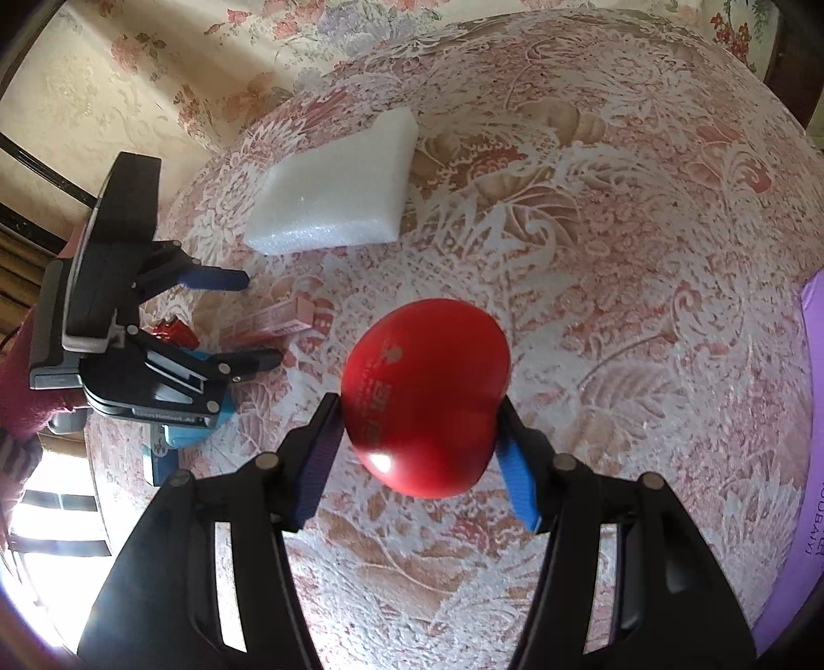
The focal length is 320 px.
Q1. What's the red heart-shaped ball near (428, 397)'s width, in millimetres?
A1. 54 millimetres.

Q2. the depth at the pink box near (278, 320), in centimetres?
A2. 18.4 centimetres.

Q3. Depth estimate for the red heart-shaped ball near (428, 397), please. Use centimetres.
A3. 8.8 centimetres.

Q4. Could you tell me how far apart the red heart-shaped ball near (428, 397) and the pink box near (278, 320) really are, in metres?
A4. 0.133 metres.

